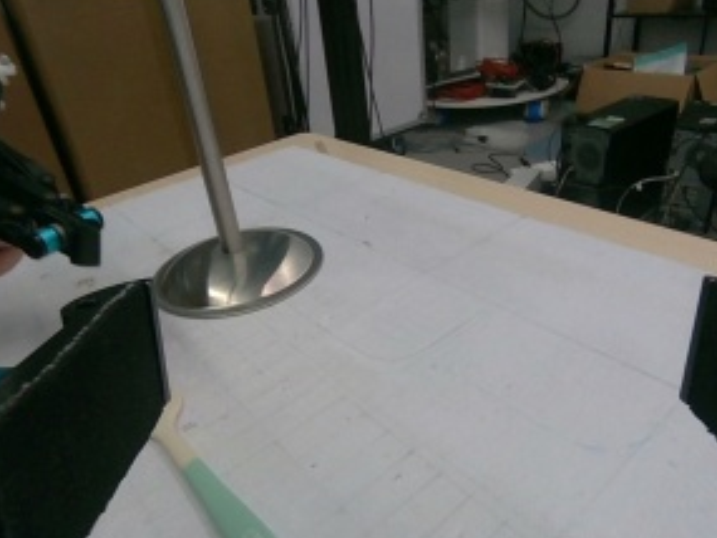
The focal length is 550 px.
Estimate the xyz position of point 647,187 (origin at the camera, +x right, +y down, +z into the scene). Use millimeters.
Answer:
(908, -256, 1701)

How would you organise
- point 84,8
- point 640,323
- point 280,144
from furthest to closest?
point 84,8 > point 280,144 > point 640,323

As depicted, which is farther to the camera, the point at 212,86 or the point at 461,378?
the point at 212,86

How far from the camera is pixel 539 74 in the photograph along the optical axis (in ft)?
10.035

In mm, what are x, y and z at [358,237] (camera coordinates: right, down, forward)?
(0, -28, 501)

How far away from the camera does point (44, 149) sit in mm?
1850

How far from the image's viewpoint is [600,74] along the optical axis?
2.469 meters

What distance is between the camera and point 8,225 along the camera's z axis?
11.92 inches

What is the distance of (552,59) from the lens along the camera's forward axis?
124.20 inches

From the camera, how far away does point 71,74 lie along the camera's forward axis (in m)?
1.758

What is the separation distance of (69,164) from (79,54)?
14.90 inches

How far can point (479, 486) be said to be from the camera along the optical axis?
0.257m

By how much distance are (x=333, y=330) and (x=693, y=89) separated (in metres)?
2.409

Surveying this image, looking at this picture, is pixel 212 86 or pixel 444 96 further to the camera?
pixel 444 96

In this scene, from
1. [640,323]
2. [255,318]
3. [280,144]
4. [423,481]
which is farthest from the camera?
[280,144]

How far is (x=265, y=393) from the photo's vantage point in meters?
0.332

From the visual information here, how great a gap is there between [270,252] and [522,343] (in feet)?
0.753

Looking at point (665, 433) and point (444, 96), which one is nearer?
point (665, 433)

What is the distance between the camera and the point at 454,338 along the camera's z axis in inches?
14.07

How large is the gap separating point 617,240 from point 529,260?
0.084m

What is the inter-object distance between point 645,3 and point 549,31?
589 millimetres

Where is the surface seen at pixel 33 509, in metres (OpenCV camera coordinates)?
(-0.037, 0.028, 0.062)

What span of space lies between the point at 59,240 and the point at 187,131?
6.025 feet
